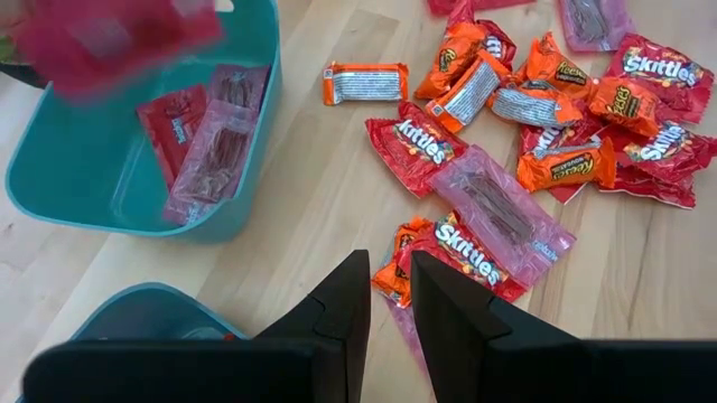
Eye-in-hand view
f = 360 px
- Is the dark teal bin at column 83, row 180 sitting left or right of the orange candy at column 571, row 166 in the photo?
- left
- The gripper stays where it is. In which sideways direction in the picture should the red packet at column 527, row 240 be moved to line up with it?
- left
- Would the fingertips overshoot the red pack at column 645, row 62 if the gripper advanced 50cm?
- yep
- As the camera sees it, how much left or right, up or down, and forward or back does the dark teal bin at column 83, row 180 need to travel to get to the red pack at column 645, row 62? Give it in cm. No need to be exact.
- right: 47cm, up: 11cm and forward: 5cm
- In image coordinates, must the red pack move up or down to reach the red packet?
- down
